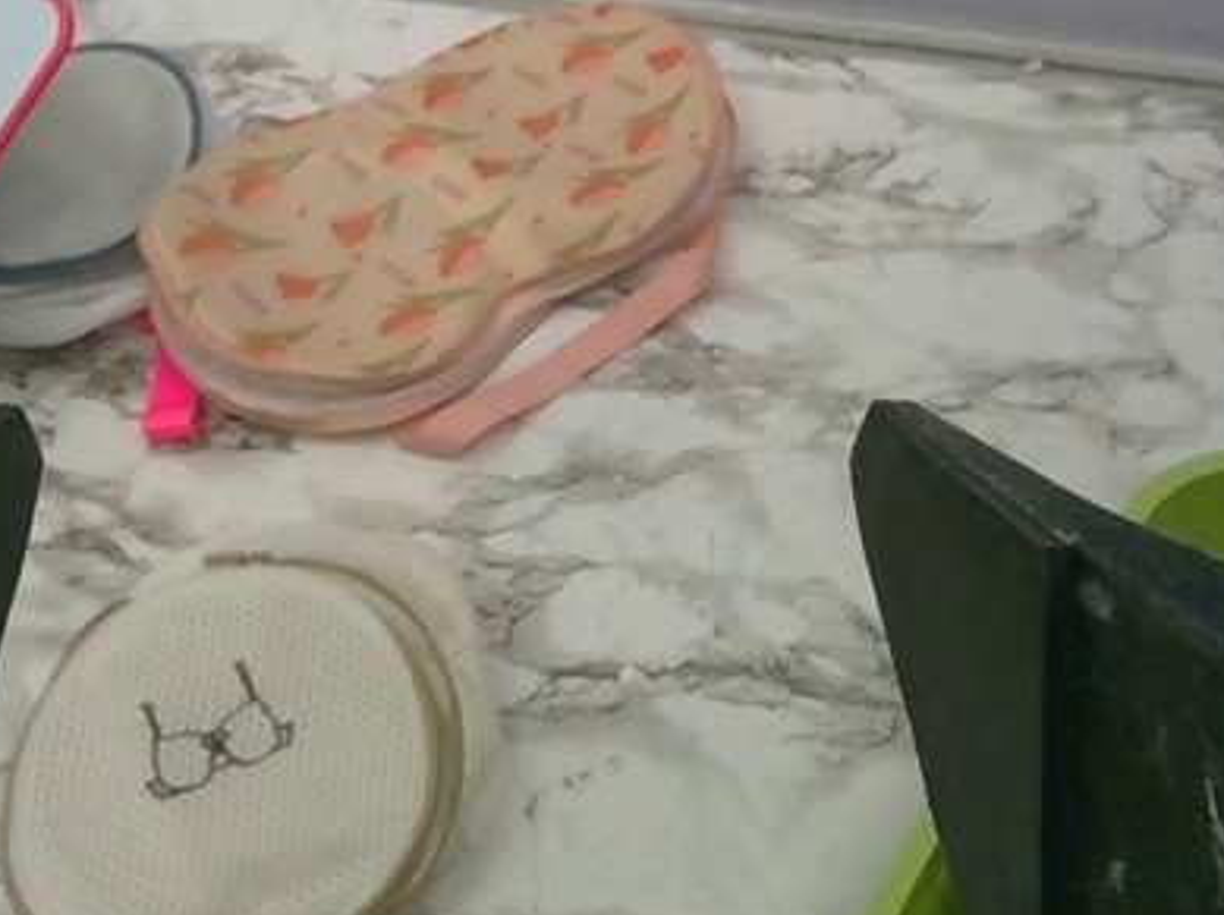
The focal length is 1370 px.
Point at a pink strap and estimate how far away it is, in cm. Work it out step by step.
Position in the image: (454, 422)
Opposite edges: (417, 452), (716, 254)
Size in the image = sqrt((716 - 417)^2 + (452 - 254)^2) = 359 px
Real size: about 17.6 cm
Depth = focal length * real size / size in the image = 1370 * 17.6 / 359 = 67.2 cm
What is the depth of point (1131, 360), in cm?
62.2
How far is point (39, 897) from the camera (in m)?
0.48
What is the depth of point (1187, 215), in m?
0.67
